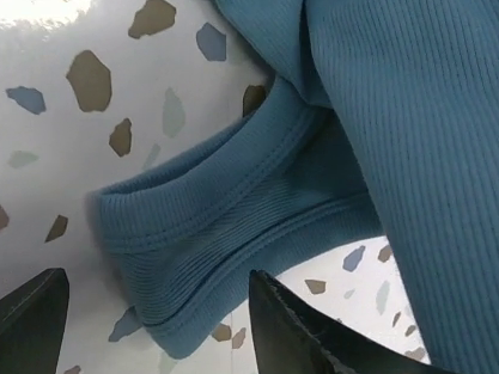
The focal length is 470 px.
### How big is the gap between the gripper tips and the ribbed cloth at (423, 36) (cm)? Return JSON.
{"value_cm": 10.9}

